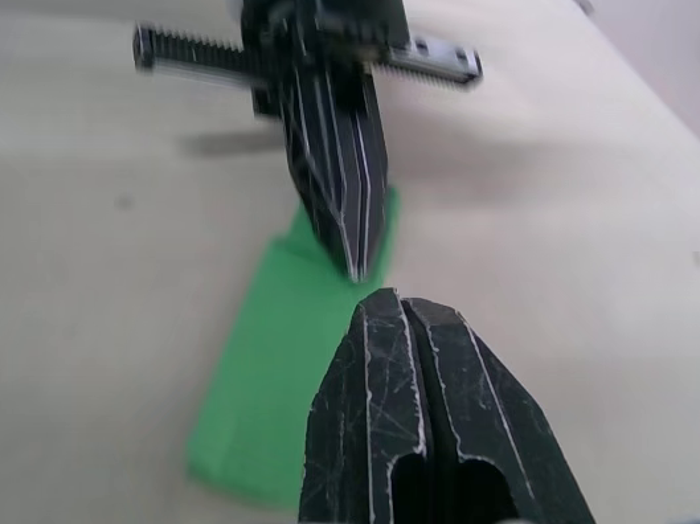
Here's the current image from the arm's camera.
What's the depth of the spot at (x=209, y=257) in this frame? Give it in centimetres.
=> About 15.9 cm from the camera.
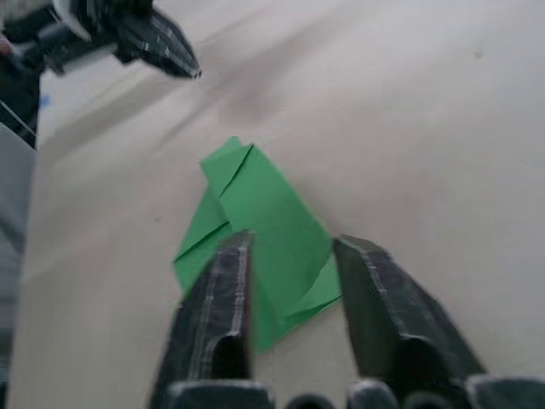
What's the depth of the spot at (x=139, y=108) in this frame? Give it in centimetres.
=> About 33.2 cm from the camera.
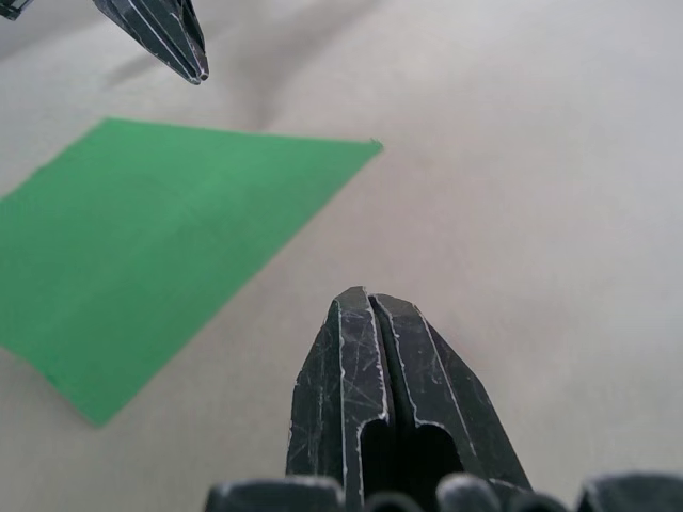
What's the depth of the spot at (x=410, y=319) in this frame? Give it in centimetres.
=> About 7.4 cm from the camera.
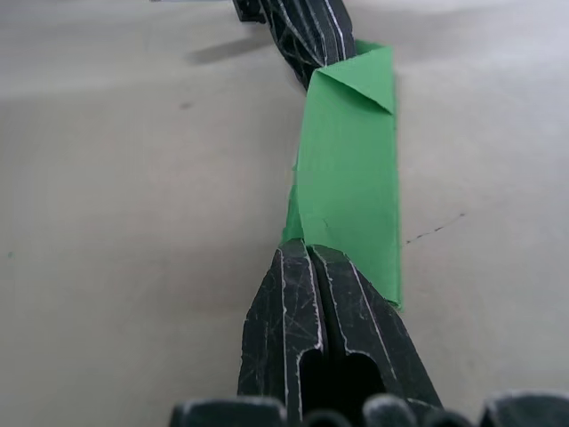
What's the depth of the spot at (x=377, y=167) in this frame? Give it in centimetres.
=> About 12.4 cm from the camera.
